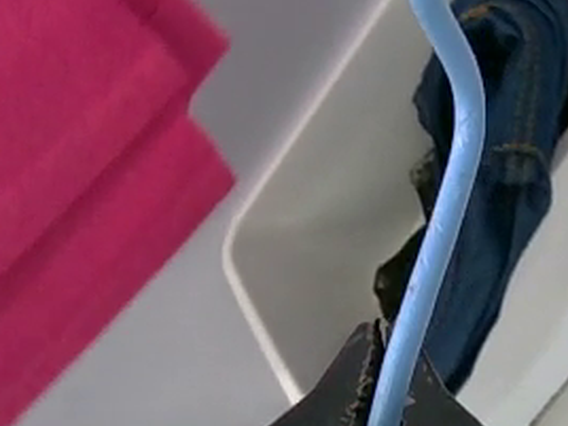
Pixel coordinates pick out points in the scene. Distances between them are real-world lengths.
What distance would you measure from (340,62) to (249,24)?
0.273 feet

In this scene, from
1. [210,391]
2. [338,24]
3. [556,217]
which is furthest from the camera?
[210,391]

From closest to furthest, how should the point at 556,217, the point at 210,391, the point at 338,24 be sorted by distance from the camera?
1. the point at 556,217
2. the point at 338,24
3. the point at 210,391

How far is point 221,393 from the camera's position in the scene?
30.31 inches

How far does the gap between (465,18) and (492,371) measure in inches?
8.77

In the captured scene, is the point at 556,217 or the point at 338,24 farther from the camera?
the point at 338,24

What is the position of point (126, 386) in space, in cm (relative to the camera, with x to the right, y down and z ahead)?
(-13.3, 14.9, 73.4)

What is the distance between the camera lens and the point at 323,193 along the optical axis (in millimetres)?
701

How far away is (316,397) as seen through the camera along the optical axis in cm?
10.7

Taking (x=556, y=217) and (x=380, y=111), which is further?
(x=380, y=111)

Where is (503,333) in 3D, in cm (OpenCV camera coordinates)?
(13.2, 7.3, 48.8)

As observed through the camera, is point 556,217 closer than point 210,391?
Yes

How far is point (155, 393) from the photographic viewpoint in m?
0.747

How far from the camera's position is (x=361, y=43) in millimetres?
654

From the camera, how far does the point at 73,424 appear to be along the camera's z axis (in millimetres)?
735

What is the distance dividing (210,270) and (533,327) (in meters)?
0.300

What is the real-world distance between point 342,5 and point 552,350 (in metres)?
0.311

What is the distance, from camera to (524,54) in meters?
0.378

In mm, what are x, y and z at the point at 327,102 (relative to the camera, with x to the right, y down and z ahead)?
(36, -88, 666)

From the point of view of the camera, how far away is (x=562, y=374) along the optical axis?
0.545 m

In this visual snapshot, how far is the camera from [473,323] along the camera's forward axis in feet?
1.289

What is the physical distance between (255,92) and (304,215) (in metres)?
0.112

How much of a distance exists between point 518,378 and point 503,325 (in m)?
0.061
